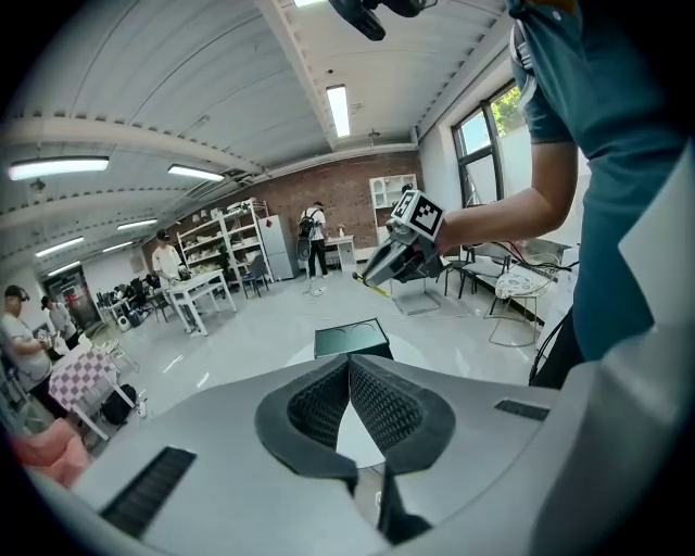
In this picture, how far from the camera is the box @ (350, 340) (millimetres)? about 560 mm
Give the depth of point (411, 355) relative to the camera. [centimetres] about 53.6 cm
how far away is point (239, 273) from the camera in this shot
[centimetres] about 412.2 cm
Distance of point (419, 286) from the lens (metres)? about 2.706 m
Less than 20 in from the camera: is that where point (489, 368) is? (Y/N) N
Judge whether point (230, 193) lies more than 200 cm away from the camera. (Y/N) Y
